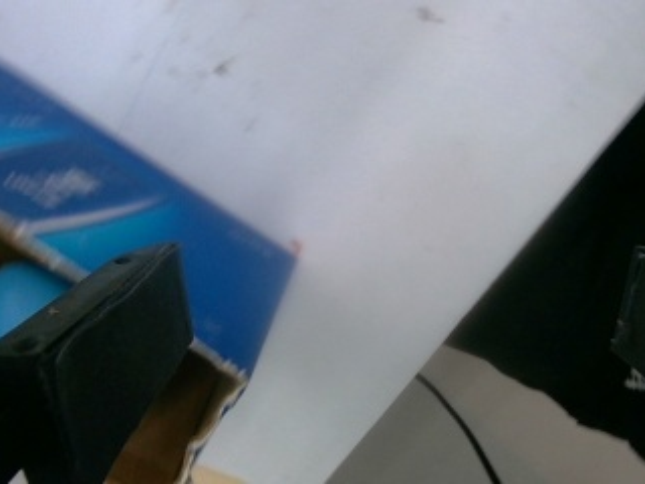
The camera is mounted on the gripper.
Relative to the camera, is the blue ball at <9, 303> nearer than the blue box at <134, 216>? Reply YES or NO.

YES

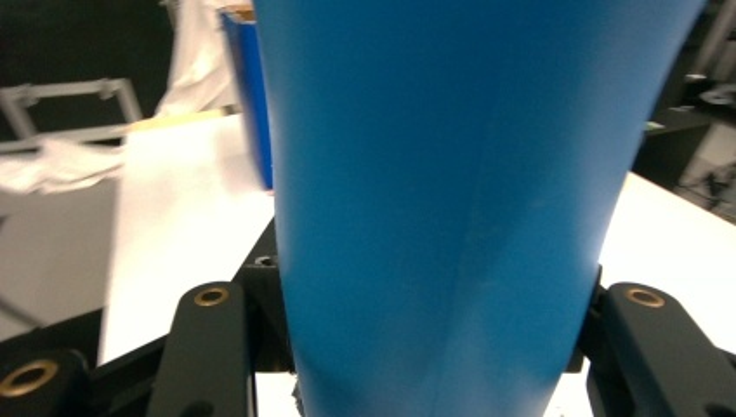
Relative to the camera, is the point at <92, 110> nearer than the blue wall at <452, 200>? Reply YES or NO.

NO

